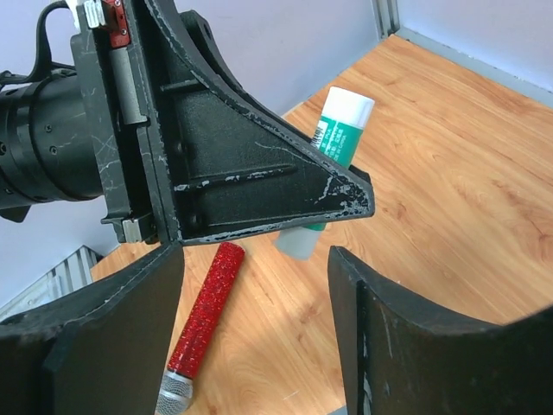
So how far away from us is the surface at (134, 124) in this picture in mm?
141
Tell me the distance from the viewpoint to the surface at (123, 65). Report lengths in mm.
138
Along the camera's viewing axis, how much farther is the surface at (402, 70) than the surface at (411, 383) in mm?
569
